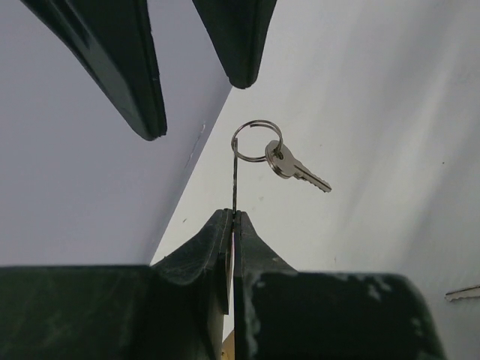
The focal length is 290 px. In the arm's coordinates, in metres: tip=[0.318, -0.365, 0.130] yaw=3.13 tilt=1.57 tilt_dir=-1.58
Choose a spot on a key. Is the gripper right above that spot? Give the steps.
Key: at (283, 164)
Going straight down, the gripper lands at: (367, 270)
Gap right in the picture ≈ 0.039 m (measured in the arm's xy plane; from this camera angle, the point appears left of the landing spot)
Gap up in the picture ≈ 0.004 m
Picture right, in the arm's axes = (cos(yaw), sin(yaw)) = (cos(3.13), sin(3.13)) = (-1.000, 0.012)
Picture up, in the arm's axes = (-sin(yaw), cos(yaw)) = (-0.012, -1.000)
Move = gap right × picture right + gap up × picture up = 0.039 × (-1.000, 0.012) + 0.004 × (-0.012, -1.000) = (-0.039, -0.004) m
Goal = tip + move = (0.318, -0.365) + (-0.039, -0.004) = (0.279, -0.369) m
Length of the move = √((-0.039)² + (-0.004)²) = 0.039 m
Lined up (within 0.02 m)? 0.039 ≥ 0.02, so no
